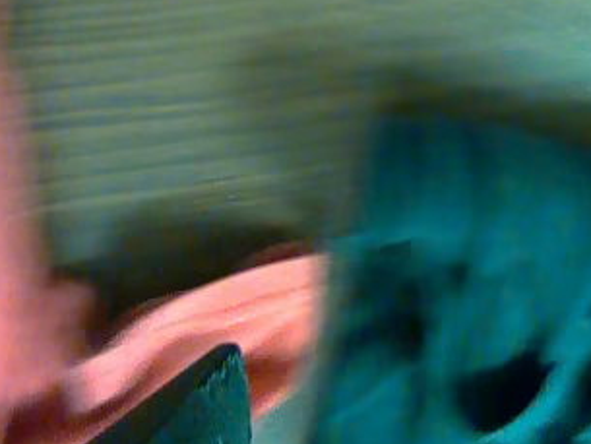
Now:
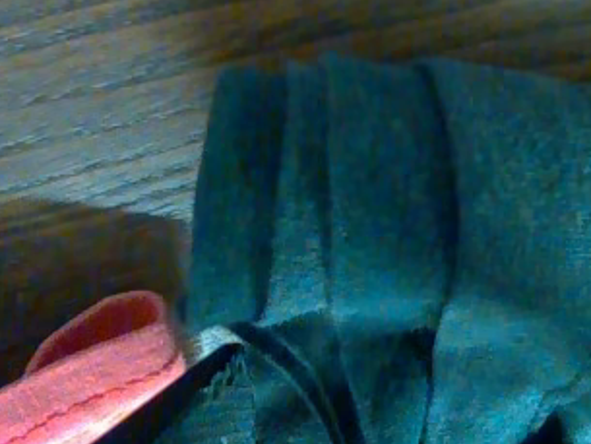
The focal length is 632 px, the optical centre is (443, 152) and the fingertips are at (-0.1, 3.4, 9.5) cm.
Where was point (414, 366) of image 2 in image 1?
[457, 286]
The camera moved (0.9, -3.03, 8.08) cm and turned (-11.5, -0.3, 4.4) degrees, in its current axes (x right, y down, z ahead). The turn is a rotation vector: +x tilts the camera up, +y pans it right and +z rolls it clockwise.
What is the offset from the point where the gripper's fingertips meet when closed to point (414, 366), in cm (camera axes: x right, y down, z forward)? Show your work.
Same point in image 1: (457, 286)
Lens distortion: small
Without the rotation = (457, 286) rotated by (11.5, 0.3, -4.4) degrees = (465, 156)
Shift in y = 156 - 366 = -210 px
Pixels from centre = 156 - 152 = 4 px
Depth = (focal length × move down - pixels from centre × move ahead) / shift = (632 × (-3.03) - 4 × 8.08) / (-210) = (-1914.96 - 32.32) / (-210) = -1947.28 / (-210) = 9.3 cm
Right of the camera = (x - centre x) × depth / focal length = (414 - 443) × 9.3 / 632 = -0.4 cm
Down from the camera = (y - centre y) × depth / focal length = (366 - 152) × 9.3 / 632 = 3.1 cm
From the fingertips = (right, down, depth) - fingertips = (-0.4, 3.1, 9.3) - (-0.1, 3.4, 9.5) = (-0.3, -0.3, -0.2) cm
If I closed now, would that point be between the fingertips? yes
